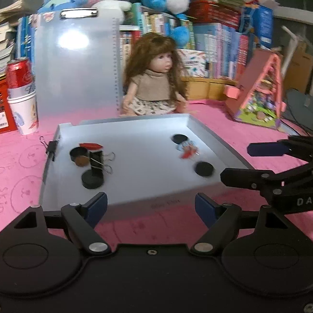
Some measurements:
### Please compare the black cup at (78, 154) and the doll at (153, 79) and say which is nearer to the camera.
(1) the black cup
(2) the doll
(1) the black cup

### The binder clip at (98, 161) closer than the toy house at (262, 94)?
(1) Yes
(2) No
(1) Yes

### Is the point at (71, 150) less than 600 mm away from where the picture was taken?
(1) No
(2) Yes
(2) Yes

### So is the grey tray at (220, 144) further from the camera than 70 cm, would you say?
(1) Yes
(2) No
(2) No

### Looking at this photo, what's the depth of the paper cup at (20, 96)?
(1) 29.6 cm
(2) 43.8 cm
(1) 29.6 cm

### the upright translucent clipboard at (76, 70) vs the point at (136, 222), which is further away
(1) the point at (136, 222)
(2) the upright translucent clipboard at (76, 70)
(2) the upright translucent clipboard at (76, 70)

